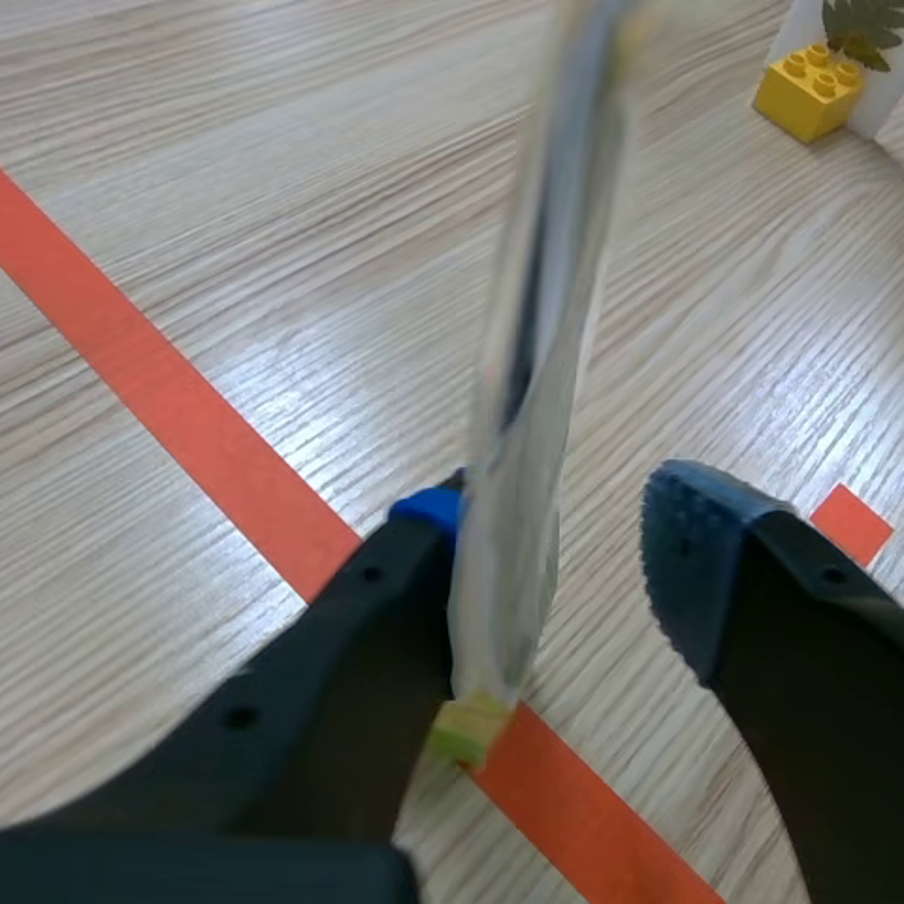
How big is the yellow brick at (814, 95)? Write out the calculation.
Physical size: about 4.0 cm
Opposite edges: (769, 68), (847, 114)
Apparent size = sqrt((847 - 769)^2 + (114 - 68)^2) = 91 px
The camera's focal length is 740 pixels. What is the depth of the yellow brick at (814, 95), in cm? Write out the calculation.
Depth = focal length * physical size / apparent size = 740 * 4.0 / 91 = 32.5 cm
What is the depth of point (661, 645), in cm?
18.2
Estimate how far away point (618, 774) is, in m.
0.163
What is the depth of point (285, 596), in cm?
17.1
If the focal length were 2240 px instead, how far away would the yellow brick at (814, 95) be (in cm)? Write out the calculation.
Depth = focal length * physical size / apparent size = 2240 * 4.0 / 91 = 98.5 cm
